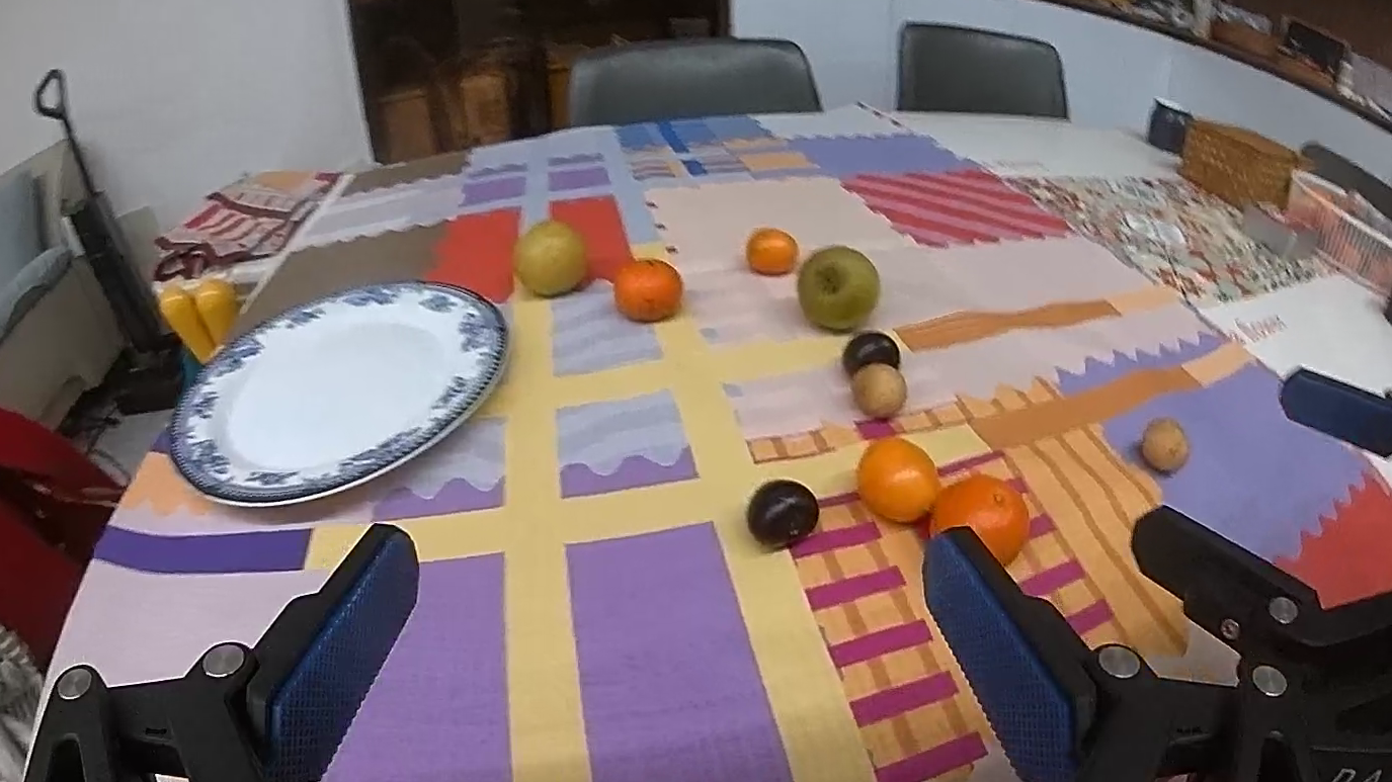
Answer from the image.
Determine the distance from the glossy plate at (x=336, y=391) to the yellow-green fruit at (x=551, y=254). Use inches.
6.2 in.
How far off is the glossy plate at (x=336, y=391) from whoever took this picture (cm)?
32.4 cm.
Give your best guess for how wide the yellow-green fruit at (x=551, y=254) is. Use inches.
1.8 in.
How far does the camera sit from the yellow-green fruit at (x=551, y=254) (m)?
0.384 m.
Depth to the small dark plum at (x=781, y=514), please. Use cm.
22.6 cm.
